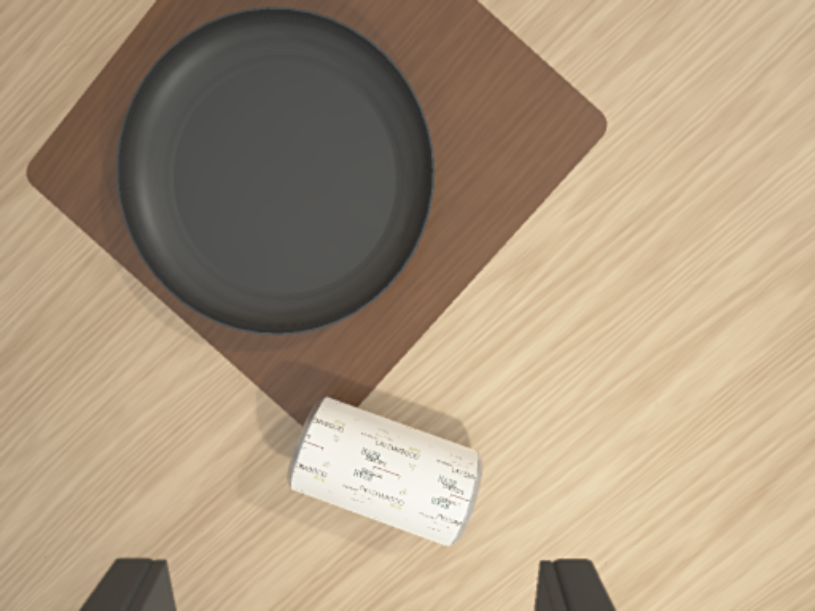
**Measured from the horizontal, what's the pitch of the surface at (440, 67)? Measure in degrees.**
0 deg

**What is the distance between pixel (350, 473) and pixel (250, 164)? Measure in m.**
0.230 m

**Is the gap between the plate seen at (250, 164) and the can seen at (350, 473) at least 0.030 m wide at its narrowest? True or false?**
True

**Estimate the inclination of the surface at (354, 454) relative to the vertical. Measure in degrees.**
65 deg

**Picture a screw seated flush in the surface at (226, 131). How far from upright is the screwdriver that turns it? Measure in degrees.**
0 deg

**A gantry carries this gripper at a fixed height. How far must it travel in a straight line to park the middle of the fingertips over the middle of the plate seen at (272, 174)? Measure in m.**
0.159 m

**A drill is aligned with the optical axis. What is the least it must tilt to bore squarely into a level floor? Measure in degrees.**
6 deg

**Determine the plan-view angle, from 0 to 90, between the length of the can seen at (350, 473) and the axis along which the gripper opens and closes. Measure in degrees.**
19 deg

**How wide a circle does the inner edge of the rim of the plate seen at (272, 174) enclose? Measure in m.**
0.218 m

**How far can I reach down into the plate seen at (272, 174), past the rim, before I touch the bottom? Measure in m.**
0.026 m

